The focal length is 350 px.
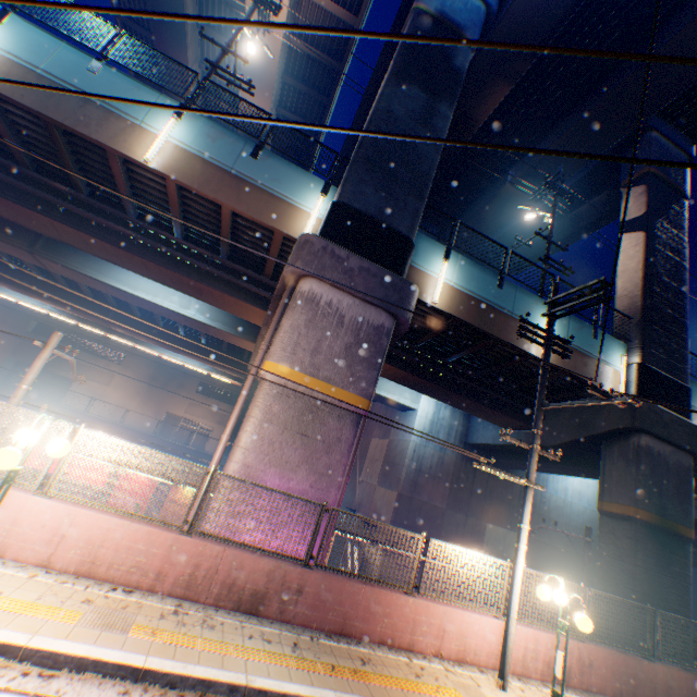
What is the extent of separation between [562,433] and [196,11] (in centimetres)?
3016

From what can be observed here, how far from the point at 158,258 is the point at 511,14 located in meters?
19.2

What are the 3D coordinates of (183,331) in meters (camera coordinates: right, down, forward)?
(-13.04, -1.33, 27.55)

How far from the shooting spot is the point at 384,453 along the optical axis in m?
23.0

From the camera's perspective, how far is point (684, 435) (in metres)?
14.0

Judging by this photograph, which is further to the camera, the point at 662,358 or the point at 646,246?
the point at 646,246

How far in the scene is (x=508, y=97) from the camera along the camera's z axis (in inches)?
812

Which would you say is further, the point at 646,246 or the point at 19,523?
the point at 646,246

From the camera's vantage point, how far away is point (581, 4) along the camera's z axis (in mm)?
15086

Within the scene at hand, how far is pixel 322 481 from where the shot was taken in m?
9.19

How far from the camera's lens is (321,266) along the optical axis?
10.4 m

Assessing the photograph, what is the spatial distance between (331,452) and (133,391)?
147 ft

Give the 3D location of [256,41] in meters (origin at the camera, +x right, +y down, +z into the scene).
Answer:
(-5.14, -17.11, 19.45)

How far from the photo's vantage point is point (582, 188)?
22.2 m

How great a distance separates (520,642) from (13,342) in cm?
5644

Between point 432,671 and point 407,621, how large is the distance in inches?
35.0

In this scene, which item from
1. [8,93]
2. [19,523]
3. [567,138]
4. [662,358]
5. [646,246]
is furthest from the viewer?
[567,138]

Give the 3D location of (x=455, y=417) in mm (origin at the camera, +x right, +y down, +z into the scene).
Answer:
(6757, 4356, 21953)

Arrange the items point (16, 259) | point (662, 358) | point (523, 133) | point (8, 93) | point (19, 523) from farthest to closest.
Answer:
point (16, 259)
point (523, 133)
point (662, 358)
point (8, 93)
point (19, 523)

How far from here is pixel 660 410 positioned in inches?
547

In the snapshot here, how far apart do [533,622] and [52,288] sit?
33863mm

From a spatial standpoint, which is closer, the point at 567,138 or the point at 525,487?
the point at 525,487

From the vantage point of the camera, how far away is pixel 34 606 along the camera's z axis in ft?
15.9
